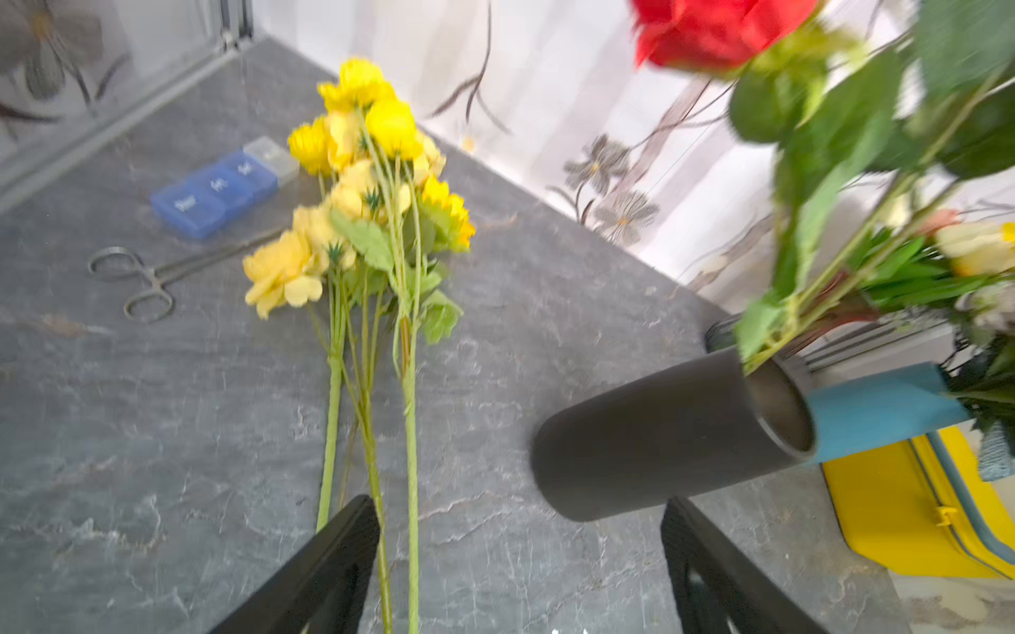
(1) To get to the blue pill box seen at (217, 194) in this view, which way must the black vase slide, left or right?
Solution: left
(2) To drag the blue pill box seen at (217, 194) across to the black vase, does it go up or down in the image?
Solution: down
